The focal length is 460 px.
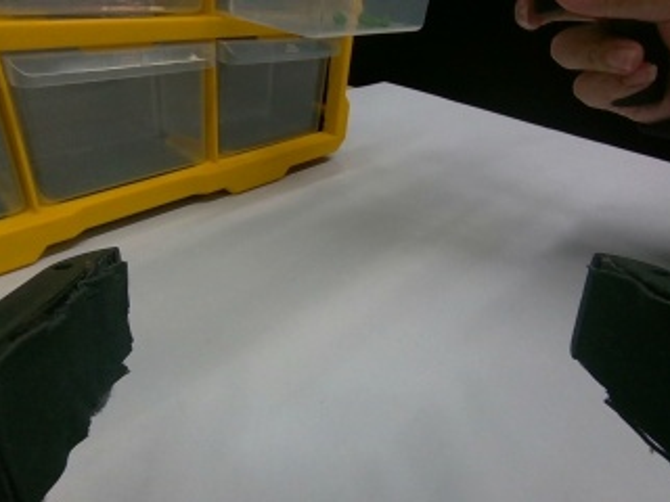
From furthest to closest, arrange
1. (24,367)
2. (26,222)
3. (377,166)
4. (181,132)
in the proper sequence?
(377,166)
(181,132)
(26,222)
(24,367)

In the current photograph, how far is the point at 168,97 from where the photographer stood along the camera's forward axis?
276 millimetres

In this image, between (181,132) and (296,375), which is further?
(181,132)

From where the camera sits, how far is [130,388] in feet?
0.60

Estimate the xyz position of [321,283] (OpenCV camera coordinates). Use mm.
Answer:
(-8, 19, 260)

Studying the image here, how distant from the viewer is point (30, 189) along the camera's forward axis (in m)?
0.23

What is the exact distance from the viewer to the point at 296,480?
0.16m

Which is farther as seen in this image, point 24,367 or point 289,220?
point 289,220

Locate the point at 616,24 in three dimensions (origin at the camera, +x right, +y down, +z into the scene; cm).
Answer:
(14.9, -12.1, 24.9)

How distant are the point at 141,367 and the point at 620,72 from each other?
10.80 inches

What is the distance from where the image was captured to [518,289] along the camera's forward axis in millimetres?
279

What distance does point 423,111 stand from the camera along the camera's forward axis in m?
0.58

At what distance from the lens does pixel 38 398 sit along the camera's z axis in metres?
0.06

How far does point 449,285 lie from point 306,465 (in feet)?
0.47

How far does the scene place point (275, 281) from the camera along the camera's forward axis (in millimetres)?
256

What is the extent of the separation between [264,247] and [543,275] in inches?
6.99

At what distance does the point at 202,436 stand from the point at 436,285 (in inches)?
6.22

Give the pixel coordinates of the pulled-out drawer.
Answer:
(325,15)
